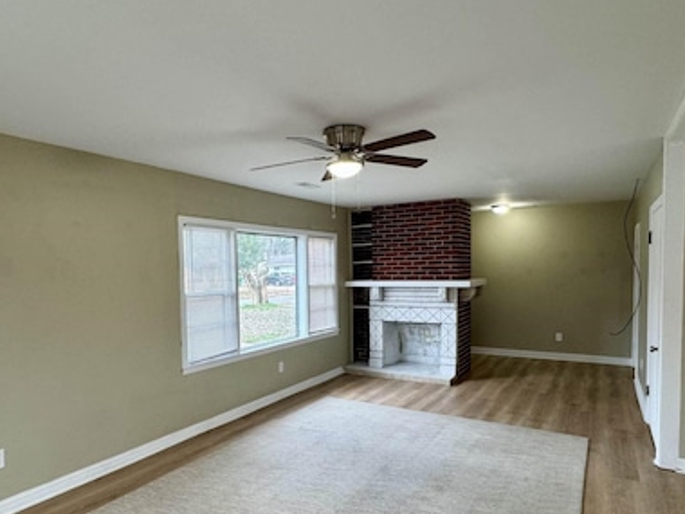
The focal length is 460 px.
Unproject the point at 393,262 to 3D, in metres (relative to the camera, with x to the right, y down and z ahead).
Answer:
(0.67, 0.11, 6.59)

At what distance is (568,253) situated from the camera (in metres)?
7.30

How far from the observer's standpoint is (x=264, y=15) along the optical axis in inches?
65.3

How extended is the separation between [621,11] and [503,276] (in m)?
6.28

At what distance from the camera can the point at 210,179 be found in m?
4.38

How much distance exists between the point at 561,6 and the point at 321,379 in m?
5.02

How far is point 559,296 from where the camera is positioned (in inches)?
289

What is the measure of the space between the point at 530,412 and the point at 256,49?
4379 mm

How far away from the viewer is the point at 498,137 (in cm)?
338

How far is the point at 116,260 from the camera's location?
343cm

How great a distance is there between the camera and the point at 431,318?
20.6 ft

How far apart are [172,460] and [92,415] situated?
0.73 m

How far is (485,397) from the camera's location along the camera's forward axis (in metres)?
5.30

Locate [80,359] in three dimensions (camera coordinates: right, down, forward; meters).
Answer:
(-1.92, 0.75, 3.09)

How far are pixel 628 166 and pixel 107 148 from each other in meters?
4.52

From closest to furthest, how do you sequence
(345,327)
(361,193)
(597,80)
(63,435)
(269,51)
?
(269,51) < (597,80) < (63,435) < (361,193) < (345,327)

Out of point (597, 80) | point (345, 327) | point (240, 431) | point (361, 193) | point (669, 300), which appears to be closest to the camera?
point (597, 80)

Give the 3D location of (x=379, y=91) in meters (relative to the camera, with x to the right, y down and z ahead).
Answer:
(0.16, -0.81, 2.38)

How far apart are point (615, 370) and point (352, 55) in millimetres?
6362

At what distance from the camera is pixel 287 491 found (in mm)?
2949

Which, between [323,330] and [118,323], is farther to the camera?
[323,330]

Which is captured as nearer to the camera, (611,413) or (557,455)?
(557,455)

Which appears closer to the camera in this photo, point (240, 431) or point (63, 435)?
point (63, 435)
